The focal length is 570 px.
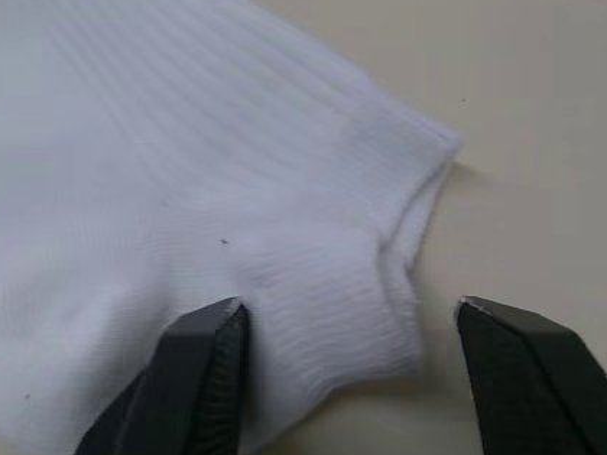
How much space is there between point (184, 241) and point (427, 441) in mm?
56

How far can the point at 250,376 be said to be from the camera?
8.7 cm

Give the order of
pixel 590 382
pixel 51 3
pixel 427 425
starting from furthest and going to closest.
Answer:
pixel 51 3, pixel 427 425, pixel 590 382

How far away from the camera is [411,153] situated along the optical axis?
0.11 m

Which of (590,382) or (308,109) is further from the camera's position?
(308,109)

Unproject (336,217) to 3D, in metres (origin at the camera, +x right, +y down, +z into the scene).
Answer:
(0.006, -0.002, 0.103)

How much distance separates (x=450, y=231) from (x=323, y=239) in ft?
0.08

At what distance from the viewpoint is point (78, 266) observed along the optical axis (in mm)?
105

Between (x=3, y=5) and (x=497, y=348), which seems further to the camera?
(x=3, y=5)

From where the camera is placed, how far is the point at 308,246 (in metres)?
0.10

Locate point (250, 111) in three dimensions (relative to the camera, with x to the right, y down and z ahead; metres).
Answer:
(-0.011, -0.024, 0.120)

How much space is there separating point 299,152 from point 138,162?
0.04 meters

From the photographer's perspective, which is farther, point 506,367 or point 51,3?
point 51,3

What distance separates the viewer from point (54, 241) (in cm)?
11.0

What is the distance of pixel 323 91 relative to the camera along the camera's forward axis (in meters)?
0.12

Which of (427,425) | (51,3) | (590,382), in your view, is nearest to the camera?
(590,382)

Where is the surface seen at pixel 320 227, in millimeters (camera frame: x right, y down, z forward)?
(3, 0, 101)

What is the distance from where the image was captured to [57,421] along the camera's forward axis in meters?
0.09

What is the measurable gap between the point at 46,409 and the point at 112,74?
0.08m

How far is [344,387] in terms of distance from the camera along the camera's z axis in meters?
0.09

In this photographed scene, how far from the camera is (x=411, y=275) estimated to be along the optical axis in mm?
94
